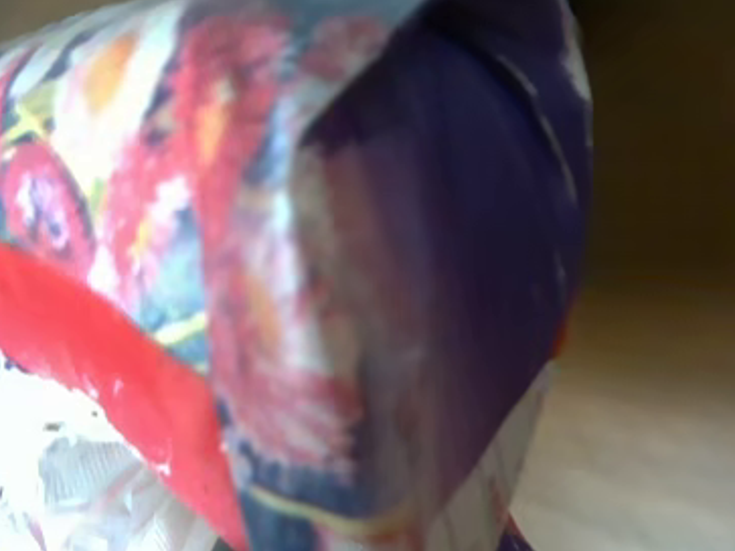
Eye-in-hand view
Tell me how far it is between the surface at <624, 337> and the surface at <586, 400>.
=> 2.1 cm
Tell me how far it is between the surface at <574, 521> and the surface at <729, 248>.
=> 8.7 cm
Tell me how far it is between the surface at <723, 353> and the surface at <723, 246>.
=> 2.7 cm
